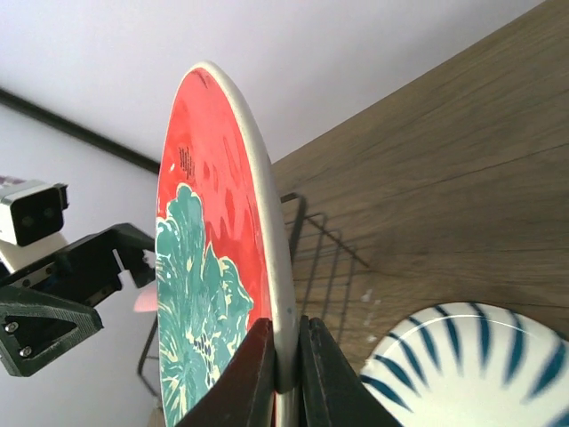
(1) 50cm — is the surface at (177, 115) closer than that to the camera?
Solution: yep
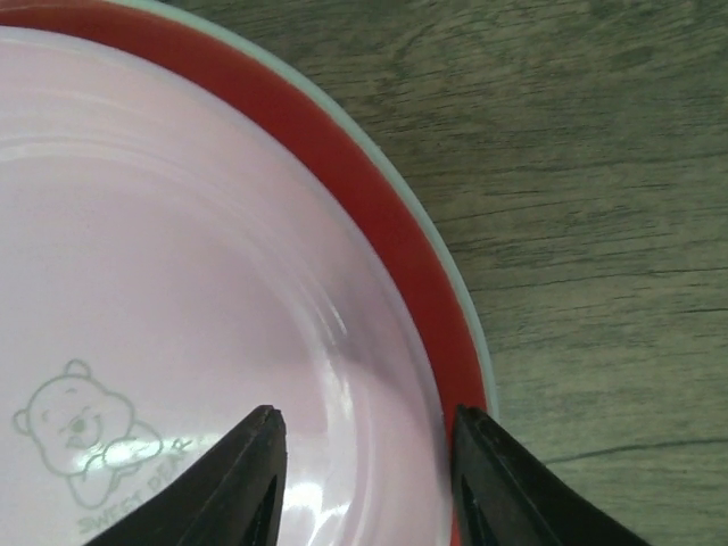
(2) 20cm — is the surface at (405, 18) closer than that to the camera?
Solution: yep
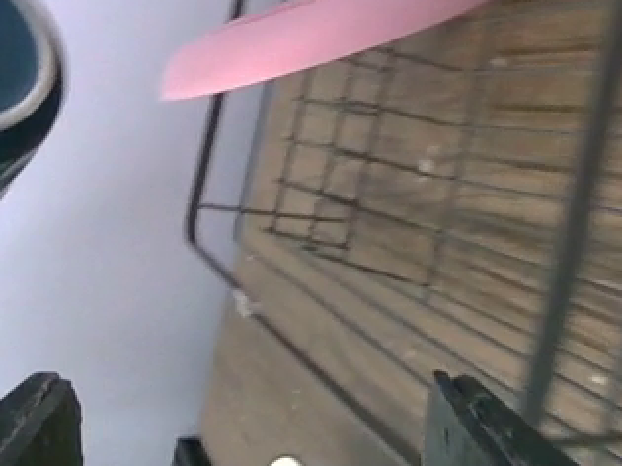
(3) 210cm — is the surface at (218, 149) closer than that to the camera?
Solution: yep
